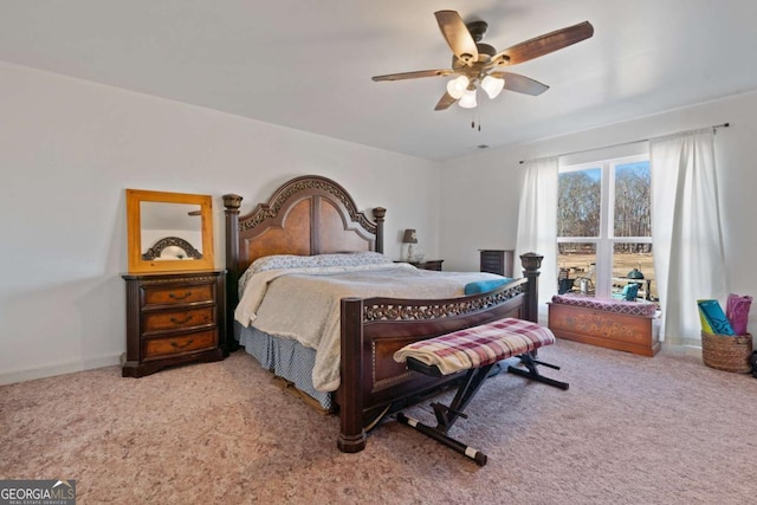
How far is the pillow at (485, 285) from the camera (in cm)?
266.8
